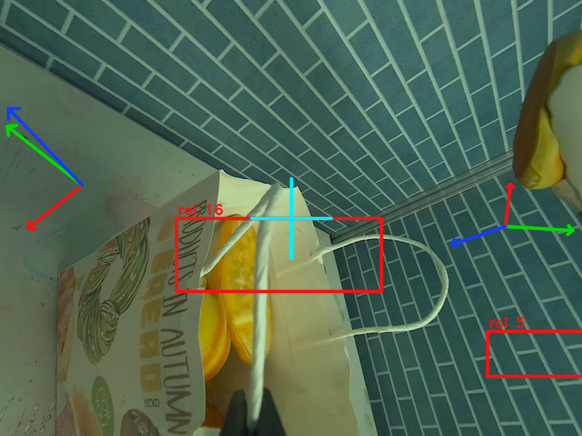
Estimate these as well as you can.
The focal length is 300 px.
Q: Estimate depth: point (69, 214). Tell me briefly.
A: Point (69, 214) sits about 353 millimeters away.
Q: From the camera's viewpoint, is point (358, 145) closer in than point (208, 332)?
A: No.
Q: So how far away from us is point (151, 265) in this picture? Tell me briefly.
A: Point (151, 265) sits about 197 millimeters away.
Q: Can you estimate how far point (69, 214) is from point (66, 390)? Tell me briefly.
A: Just about 203 millimeters.
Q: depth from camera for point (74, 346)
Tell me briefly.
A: It's roughly 252 millimeters from the lens.
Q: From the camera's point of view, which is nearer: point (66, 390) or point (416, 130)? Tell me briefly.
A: Should be point (66, 390).
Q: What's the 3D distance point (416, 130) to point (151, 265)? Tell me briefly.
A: Close to 680 millimeters.
